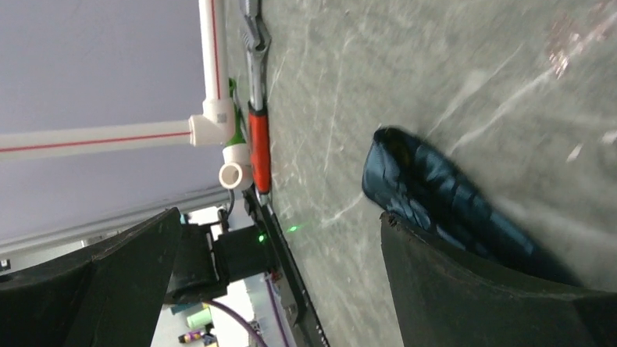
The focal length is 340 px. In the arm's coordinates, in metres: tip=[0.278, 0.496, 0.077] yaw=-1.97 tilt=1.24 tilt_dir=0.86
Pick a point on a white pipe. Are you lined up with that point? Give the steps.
White pipe: at (50, 144)
Going straight down, the gripper lands at: (394, 190)
Gap right in the picture ≈ -0.232 m
Gap up in the picture ≈ -0.051 m (measured parallel to the ground, though from here the point appears above the landing spot)
Picture right, in the arm's axes = (cos(yaw), sin(yaw)) = (cos(-1.97), sin(-1.97)) = (-0.389, -0.921)
Picture up, in the arm's axes = (-sin(yaw), cos(yaw)) = (0.921, -0.389)
Move = gap right · picture right + gap up · picture up = -0.232 · (-0.389, -0.921) + (-0.051) · (0.921, -0.389) = (0.043, 0.234) m
Goal = tip + move = (0.278, 0.496) + (0.043, 0.234) = (0.321, 0.730) m
Distance to move = √(0.043² + 0.234²) = 0.238 m
Lined up (within 0.02 m)? 0.238 ≥ 0.02, so no
